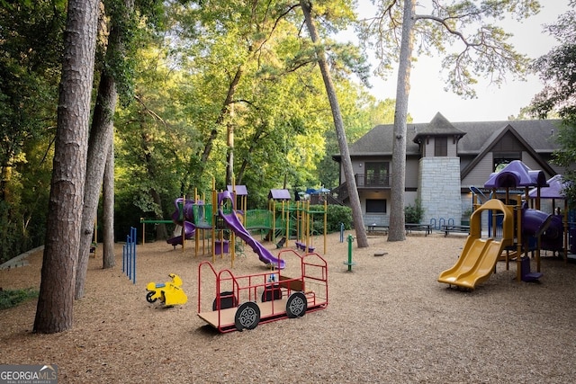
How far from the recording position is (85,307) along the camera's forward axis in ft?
24.1

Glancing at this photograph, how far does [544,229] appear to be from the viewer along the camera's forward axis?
31.8ft

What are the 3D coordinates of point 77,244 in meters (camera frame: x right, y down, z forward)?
(-3.48, 0.86, 5.92)

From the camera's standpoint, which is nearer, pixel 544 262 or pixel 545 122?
pixel 544 262

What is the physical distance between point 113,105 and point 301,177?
20451mm

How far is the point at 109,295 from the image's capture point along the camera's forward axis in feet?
27.6

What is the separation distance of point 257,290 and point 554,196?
11.2 metres

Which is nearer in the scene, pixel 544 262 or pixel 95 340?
pixel 95 340

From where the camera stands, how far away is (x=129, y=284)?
9.62 metres

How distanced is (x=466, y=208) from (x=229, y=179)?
54.3 ft

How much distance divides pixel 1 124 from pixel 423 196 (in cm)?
2382

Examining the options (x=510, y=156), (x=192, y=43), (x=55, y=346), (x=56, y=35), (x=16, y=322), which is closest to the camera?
(x=55, y=346)

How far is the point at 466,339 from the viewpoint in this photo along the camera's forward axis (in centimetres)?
561

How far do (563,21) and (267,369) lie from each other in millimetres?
10521

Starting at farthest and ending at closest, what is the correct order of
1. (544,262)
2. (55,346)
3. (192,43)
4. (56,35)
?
1. (192,43)
2. (544,262)
3. (56,35)
4. (55,346)

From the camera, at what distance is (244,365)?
15.3 ft

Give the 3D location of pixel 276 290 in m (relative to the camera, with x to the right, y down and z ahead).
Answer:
(-0.23, 2.05, 7.47)

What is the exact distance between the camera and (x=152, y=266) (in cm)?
1250

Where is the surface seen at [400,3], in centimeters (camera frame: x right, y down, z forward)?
(577, -974, 1844)

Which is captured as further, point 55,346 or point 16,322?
point 16,322

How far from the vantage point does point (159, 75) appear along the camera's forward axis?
1780 cm

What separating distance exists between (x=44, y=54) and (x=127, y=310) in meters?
5.95

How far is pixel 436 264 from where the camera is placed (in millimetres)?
11773
